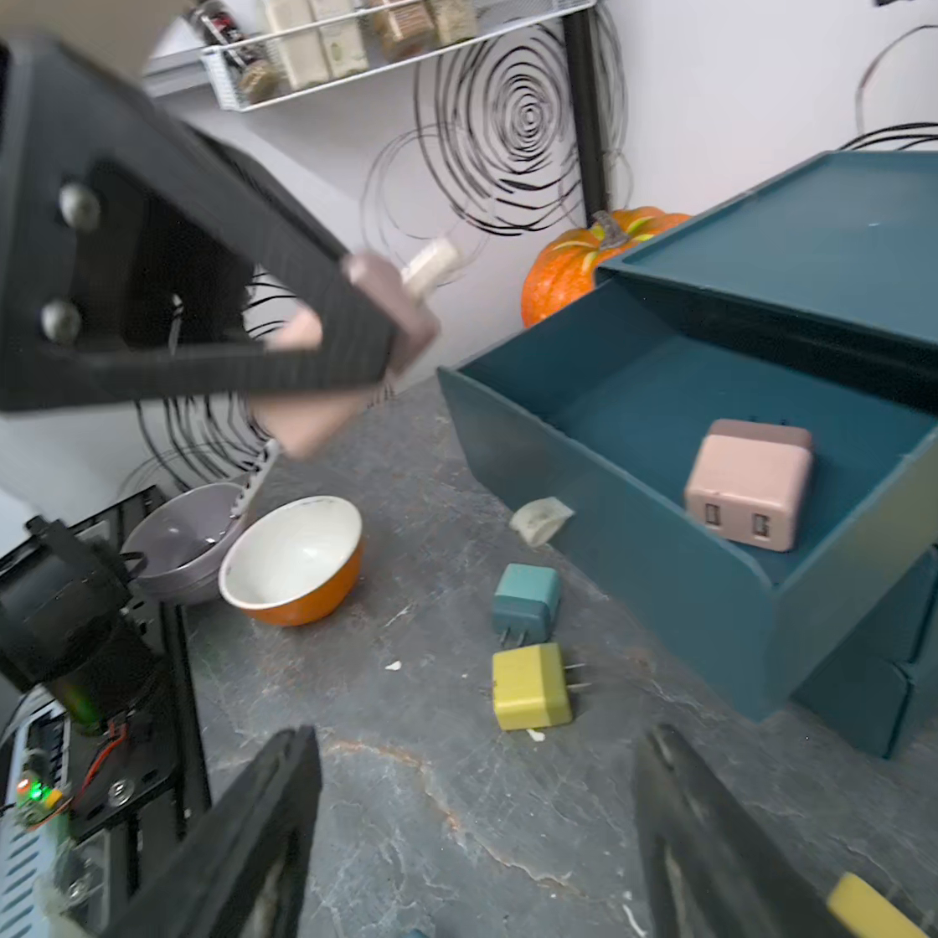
Nudging the dusty pink cube-shaped plug sideways with fingers on its right side in the camera's view: toward the gripper or away from the gripper?
A) toward the gripper
B) away from the gripper
Answer:
A
To keep clear of the dusty pink cube-shaped plug, which way should the gripper head, right or left, from the camera's view?
A) left
B) right
Answer:
A
